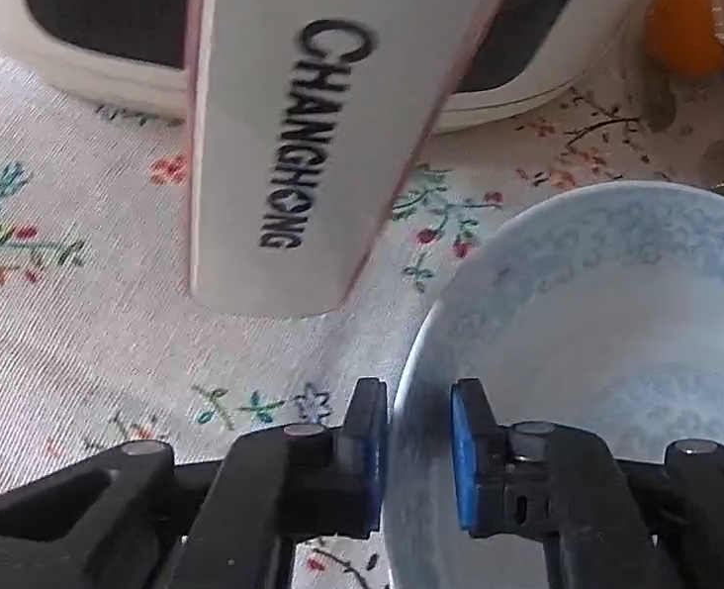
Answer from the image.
Of the surface at <234, 102> and the surface at <575, 151>, nearest the camera position is the surface at <234, 102>.
The estimated depth of the surface at <328, 18> from the camera is 8 cm.
The surface at <712, 381> is at a depth of 19 cm.
